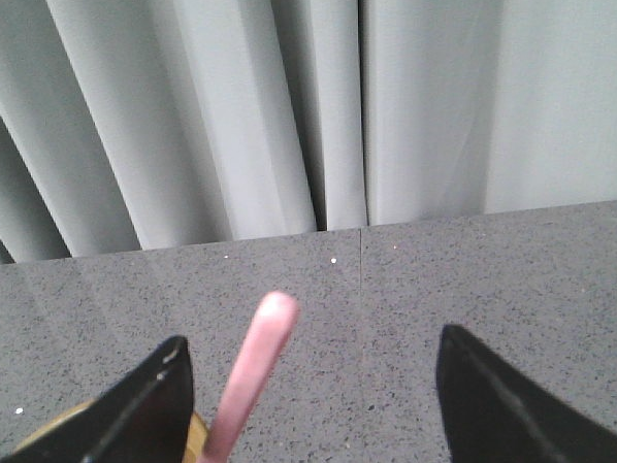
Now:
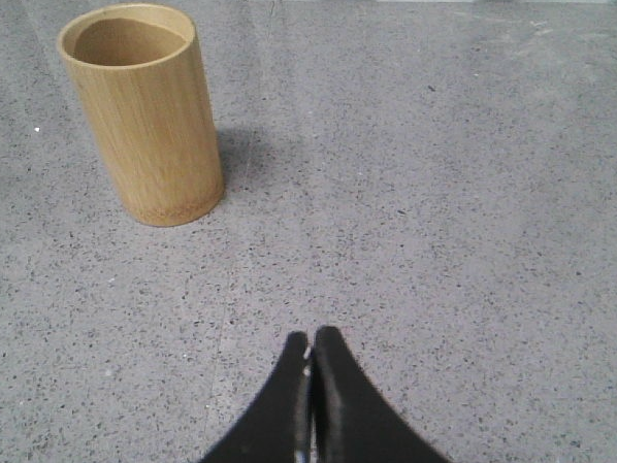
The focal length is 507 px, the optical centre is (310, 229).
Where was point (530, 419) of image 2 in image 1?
out of view
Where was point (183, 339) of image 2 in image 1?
out of view
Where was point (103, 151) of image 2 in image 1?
out of view
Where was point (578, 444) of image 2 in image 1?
out of view
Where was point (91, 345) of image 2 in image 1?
out of view
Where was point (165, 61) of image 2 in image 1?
out of view
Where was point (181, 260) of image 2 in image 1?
out of view
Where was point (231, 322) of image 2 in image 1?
out of view
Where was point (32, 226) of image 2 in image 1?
out of view
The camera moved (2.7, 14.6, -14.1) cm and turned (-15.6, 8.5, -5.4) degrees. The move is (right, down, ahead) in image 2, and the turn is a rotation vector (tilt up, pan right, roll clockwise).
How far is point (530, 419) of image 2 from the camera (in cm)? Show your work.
Match in image 1: out of view, so can't triangulate
Depth ≈ 27.7 cm
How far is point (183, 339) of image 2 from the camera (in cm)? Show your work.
Match in image 1: out of view, so can't triangulate
Depth ≈ 31.0 cm
